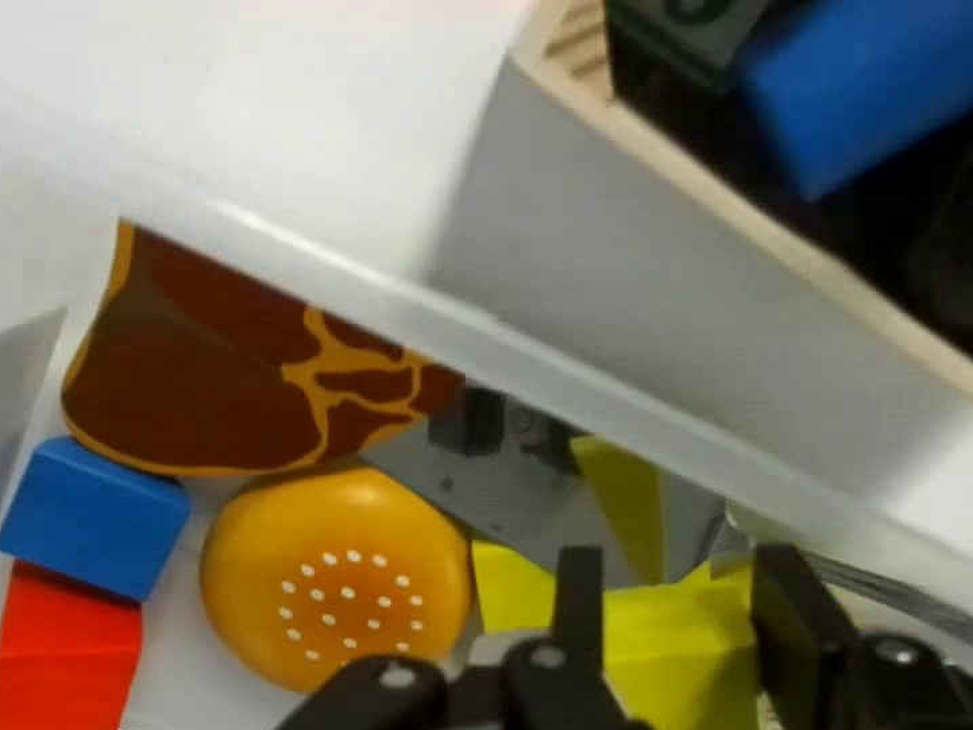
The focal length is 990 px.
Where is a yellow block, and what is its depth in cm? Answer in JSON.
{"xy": [692, 674], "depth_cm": 16.2}
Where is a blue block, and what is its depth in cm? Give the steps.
Pixel: (95, 521)
Endpoints: (17, 488), (170, 552)
Apparent size = √((170 − 17)² + (552 − 488)²) = 166 px
True size ≈ 3.6 cm
Distance = focal length × true size ÷ apparent size = 990 × 3.6 ÷ 166 = 21.5 cm
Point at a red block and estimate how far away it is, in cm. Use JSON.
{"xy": [61, 674], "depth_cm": 23.4}
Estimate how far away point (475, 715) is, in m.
0.122
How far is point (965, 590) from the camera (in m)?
0.275
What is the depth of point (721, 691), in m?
0.164
